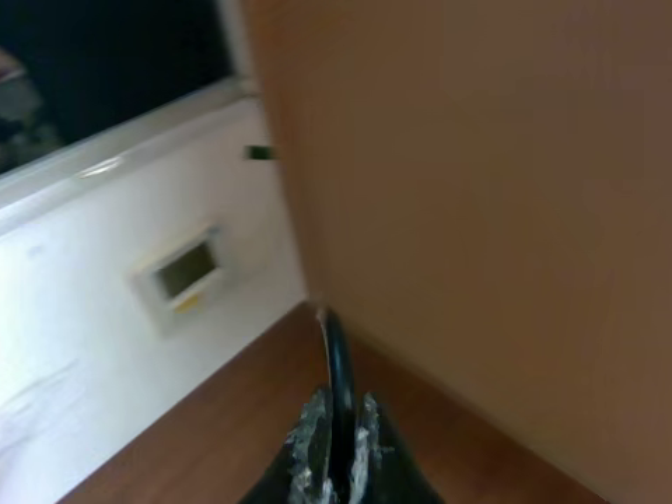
Tell me the distance from the camera to pixel (114,178).
It's about 492mm away.
What's the range from the camera to pixel (538,279)?
The camera is 445mm from pixel (538,279).
I'd like to know which is nearer the camera: pixel (514,357) or pixel (360,368).
Should be pixel (514,357).
If I'm looking through this camera, how far away is pixel (559,290)?
The camera is 434mm from pixel (559,290).
Estimate the camera's range to pixel (438,104).
I'd say 426mm.
Kindly provide the distance between pixel (360,368) and pixel (538,279).
Close to 348mm.
